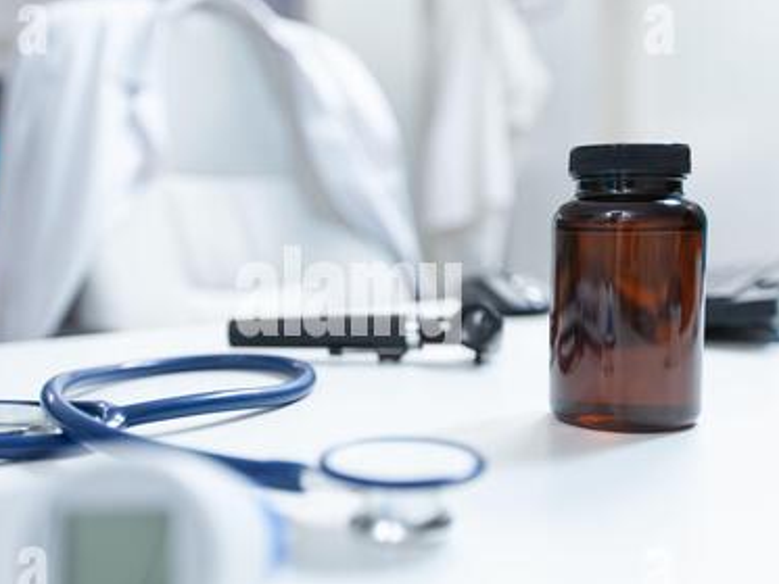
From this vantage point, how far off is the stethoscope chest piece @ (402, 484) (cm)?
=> 40.2 cm
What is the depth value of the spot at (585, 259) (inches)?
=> 21.0 in
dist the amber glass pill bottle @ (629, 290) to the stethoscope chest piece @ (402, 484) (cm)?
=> 16.6 cm
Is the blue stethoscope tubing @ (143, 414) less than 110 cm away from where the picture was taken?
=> yes
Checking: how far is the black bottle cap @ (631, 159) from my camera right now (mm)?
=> 515 mm
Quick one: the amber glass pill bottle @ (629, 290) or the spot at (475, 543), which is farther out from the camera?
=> the amber glass pill bottle @ (629, 290)
